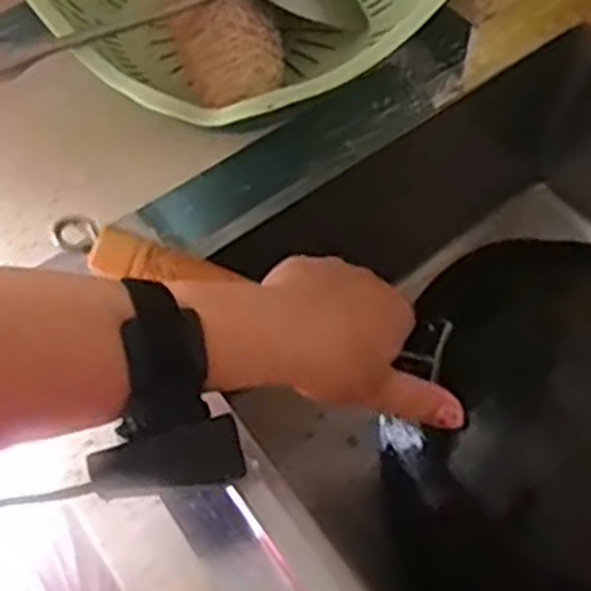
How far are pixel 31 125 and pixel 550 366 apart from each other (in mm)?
378

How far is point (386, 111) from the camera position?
1.982 feet

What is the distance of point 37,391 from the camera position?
0.40 m

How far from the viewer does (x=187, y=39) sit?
0.58 meters

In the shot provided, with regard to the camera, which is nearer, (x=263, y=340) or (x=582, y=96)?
(x=263, y=340)

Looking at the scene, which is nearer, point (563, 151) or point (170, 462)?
point (170, 462)

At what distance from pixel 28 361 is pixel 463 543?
1.209ft

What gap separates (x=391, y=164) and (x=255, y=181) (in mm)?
94

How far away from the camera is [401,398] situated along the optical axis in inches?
19.54

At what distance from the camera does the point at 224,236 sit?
563mm

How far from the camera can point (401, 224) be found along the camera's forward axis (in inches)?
26.40

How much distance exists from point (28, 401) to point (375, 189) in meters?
0.30

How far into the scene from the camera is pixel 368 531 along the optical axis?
665 mm

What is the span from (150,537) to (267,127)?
27.3 centimetres

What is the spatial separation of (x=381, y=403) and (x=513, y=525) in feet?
0.62

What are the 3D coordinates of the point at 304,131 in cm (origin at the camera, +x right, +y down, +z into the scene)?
(0.6, -11.1, 60.5)

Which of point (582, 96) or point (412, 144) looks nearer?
point (412, 144)

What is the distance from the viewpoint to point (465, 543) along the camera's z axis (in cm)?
64.1

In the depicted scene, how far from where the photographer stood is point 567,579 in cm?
60.3

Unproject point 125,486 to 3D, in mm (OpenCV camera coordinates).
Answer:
(-78, 87, 425)

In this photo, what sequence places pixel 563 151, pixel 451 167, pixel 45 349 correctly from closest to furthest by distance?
1. pixel 45 349
2. pixel 451 167
3. pixel 563 151

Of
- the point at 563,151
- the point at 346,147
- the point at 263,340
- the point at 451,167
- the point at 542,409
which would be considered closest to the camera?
the point at 263,340

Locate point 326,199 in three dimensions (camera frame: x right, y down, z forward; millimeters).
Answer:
(20, -62, 586)
